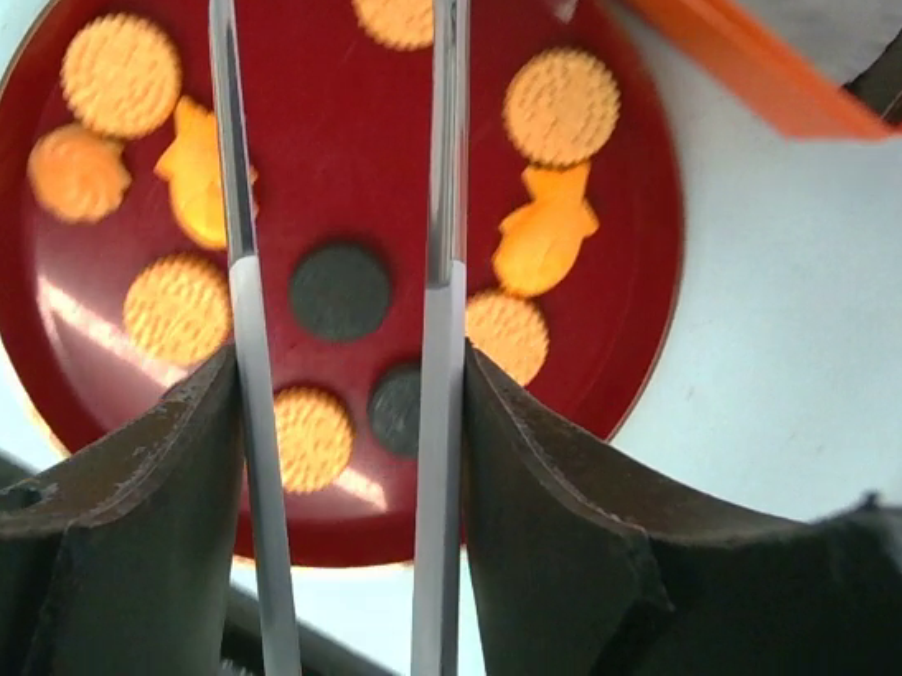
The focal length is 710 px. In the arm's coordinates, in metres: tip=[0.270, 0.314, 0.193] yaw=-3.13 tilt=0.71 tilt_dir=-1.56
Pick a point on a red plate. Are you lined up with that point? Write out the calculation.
Red plate: at (335, 89)
Where the gripper would land if lowered vertically: (351, 252)
Gap right in the image: about -0.007 m
Gap up in the image: about 0.070 m
Image right, in the arm's axes = (cos(yaw), sin(yaw)) = (cos(-3.13), sin(-3.13)) = (-1.000, -0.012)
Image up, in the arm's axes = (-sin(yaw), cos(yaw)) = (0.012, -1.000)
Move = gap right * image right + gap up * image up = -0.007 * (-1.000, -0.012) + 0.070 * (0.012, -1.000) = (0.008, -0.070) m
Goal = tip + move = (0.270, 0.314) + (0.008, -0.070) = (0.278, 0.244) m
Distance to move = sqrt(0.008^2 + (-0.070)^2) = 0.070 m
Lined up (within 0.02 m)? 0.070 >= 0.02, so no
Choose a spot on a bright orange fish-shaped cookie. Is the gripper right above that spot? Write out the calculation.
Bright orange fish-shaped cookie: at (549, 223)
Where the gripper would land if lowered vertically: (351, 252)
Gap right in the image: about 0.086 m
Gap up in the image: about 0.013 m
Image right, in the arm's axes = (cos(yaw), sin(yaw)) = (cos(-3.13), sin(-3.13)) = (-1.000, -0.012)
Image up, in the arm's axes = (-sin(yaw), cos(yaw)) = (0.012, -1.000)
Move = gap right * image right + gap up * image up = 0.086 * (-1.000, -0.012) + 0.013 * (0.012, -1.000) = (-0.086, -0.014) m
Goal = tip + move = (0.270, 0.314) + (-0.086, -0.014) = (0.184, 0.300) m
Distance to move = sqrt((-0.086)^2 + (-0.014)^2) = 0.087 m
Lined up (within 0.02 m)? 0.087 >= 0.02, so no
